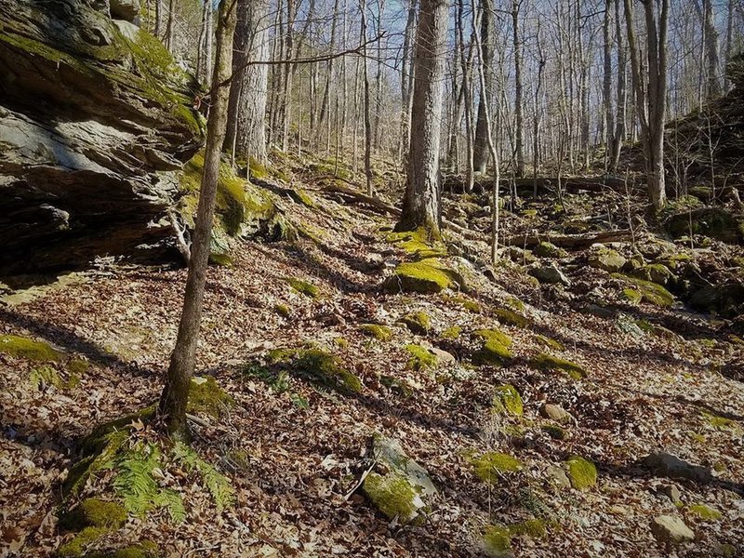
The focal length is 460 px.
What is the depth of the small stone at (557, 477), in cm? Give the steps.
Edges: (552, 465), (566, 487)
Physical span ≈ 28.3 cm
Span in pixels = √((566 - 552)² + (487 - 465)²) = 26 px
Depth = focal length · physical span / span in pixels = 460 · 28.3 / 26 = 500.7 cm
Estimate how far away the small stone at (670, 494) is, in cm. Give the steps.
Edges: (658, 484), (681, 502)
Physical span ≈ 30.2 cm
Span in pixels = √((681 - 658)² + (502 - 484)²) = 29 px
Depth = focal length · physical span / span in pixels = 460 · 30.2 / 29 = 479.0 cm
